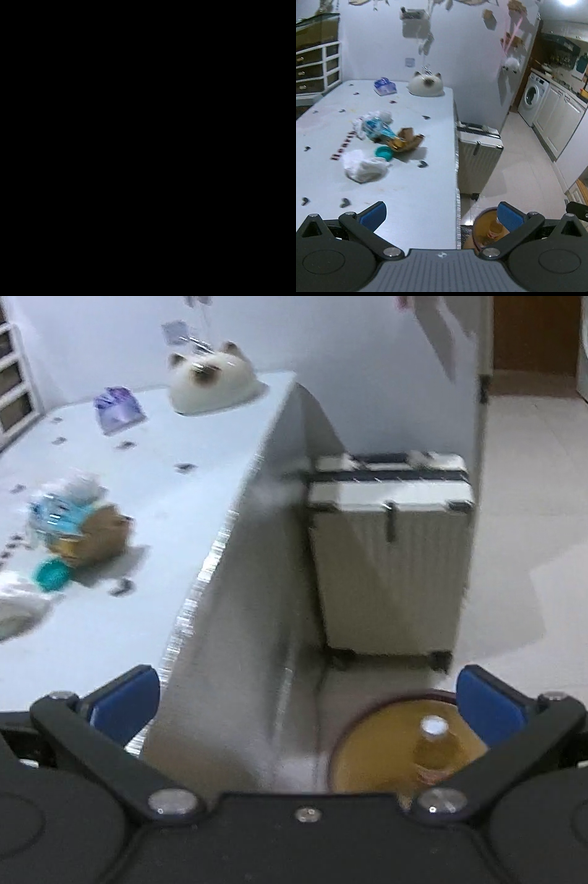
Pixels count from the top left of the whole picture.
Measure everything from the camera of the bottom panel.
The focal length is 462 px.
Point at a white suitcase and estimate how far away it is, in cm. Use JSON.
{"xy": [393, 559], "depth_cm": 97.2}
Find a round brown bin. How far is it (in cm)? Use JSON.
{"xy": [382, 751], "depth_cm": 62.5}
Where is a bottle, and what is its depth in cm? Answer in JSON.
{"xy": [430, 745], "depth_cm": 58.9}
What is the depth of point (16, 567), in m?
0.539
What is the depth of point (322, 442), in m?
1.065
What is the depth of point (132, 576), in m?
0.490
